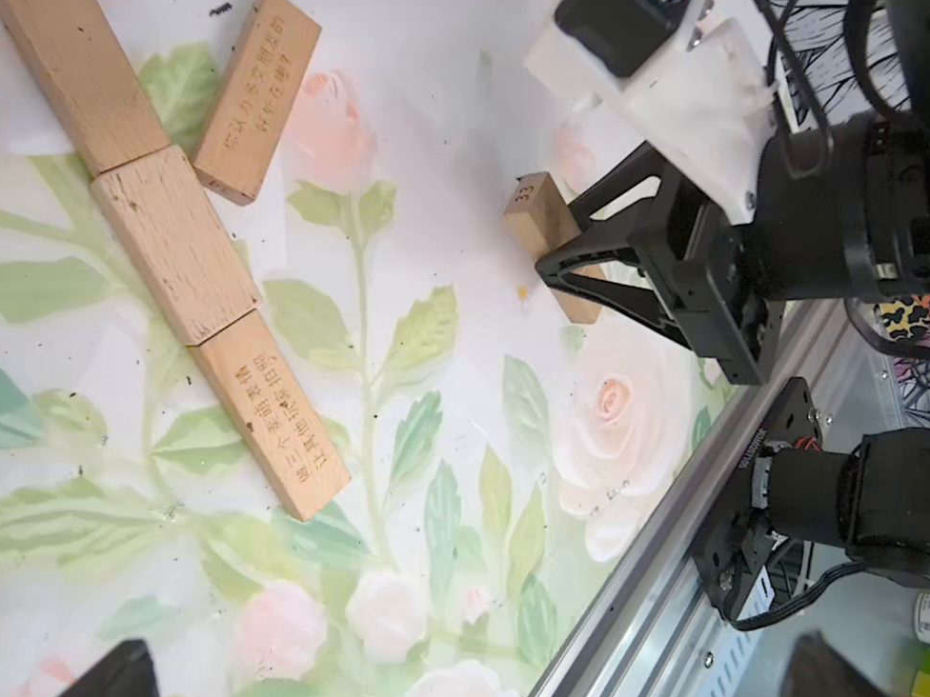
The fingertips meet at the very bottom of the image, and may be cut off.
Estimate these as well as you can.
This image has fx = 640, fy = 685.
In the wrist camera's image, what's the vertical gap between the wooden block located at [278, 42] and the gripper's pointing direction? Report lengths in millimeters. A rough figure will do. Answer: Up 65 mm
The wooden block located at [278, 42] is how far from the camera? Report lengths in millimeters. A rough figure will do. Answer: ~246 mm
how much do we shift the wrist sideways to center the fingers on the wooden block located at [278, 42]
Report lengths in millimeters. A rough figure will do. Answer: Left 76 mm
